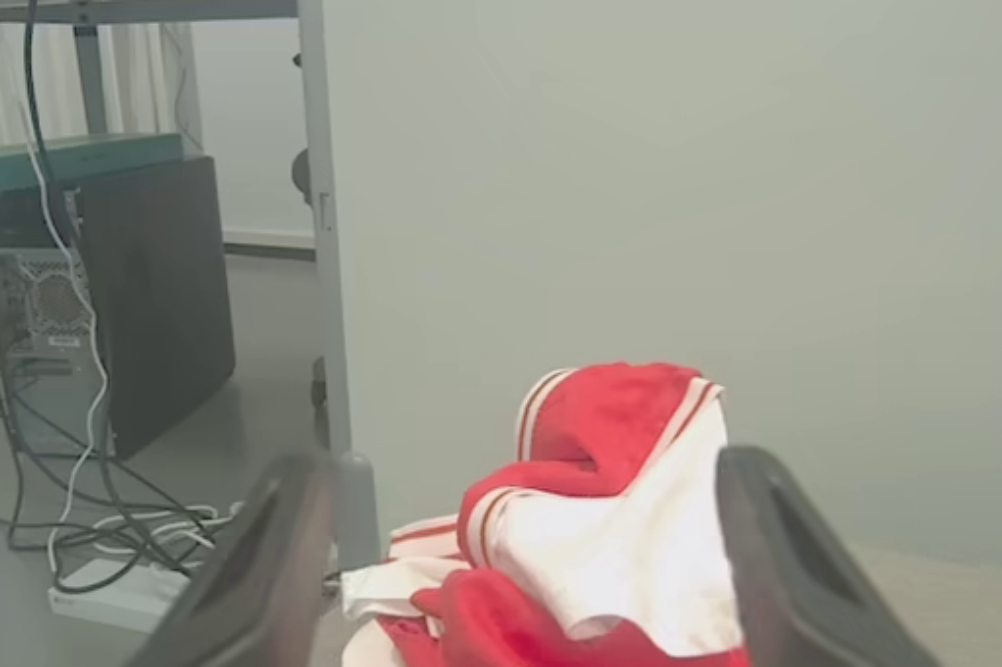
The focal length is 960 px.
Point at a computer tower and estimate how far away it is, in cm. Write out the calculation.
Position in the image: (153, 257)
Endpoints: (91, 178), (138, 450)
Size in the image = sqrt((138 - 91)**2 + (450 - 178)**2) = 276 px
Actual size ~ 43.3 cm
Depth = focal length * actual size / size in the image = 960 * 43.3 / 276 = 150.6 cm
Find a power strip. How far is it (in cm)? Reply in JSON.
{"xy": [126, 605], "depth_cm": 107.7}
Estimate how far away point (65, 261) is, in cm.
136.4
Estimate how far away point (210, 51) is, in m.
2.441
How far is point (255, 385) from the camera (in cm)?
188.2
